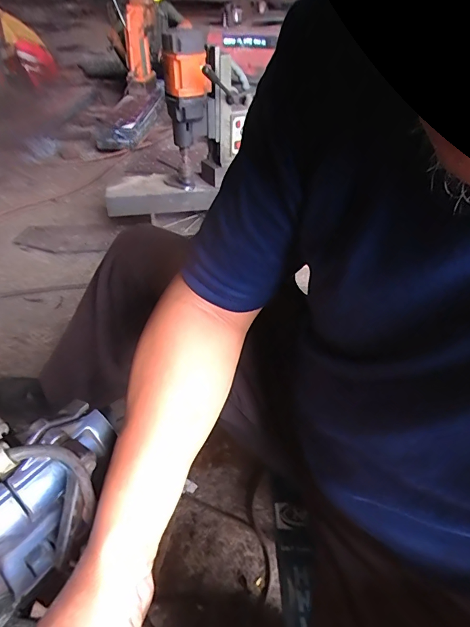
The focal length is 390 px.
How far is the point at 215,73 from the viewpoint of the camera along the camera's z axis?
3.670 feet

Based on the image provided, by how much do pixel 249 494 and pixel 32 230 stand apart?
4.047 feet

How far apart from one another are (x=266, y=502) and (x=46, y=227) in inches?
49.97

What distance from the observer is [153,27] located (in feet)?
7.604

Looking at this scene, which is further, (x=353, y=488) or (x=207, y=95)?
(x=207, y=95)

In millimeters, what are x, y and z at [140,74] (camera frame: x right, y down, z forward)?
(-546, -1383, 2277)

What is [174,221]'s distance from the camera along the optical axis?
1.403m

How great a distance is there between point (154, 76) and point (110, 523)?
8.653 feet

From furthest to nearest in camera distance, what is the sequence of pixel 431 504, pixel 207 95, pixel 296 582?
pixel 207 95
pixel 296 582
pixel 431 504

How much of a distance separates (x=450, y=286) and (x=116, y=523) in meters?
0.271

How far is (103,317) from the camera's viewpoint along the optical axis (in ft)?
1.990

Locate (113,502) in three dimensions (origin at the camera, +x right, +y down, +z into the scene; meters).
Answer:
(-0.092, 0.143, 0.298)

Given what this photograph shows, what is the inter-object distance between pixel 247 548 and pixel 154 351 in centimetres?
51.4

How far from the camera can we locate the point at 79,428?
354 millimetres

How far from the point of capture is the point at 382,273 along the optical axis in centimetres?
22.8

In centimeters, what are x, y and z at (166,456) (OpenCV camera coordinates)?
(-5.7, 12.1, 33.3)

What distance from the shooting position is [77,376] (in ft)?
2.328

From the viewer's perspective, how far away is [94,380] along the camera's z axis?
2.355 feet

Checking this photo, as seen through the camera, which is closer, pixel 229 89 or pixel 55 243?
pixel 229 89

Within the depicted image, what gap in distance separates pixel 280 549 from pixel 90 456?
1.017 ft

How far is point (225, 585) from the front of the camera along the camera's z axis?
655 millimetres

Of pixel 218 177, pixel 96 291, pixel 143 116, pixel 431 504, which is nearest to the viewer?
pixel 431 504

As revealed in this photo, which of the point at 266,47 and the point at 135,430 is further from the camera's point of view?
the point at 266,47
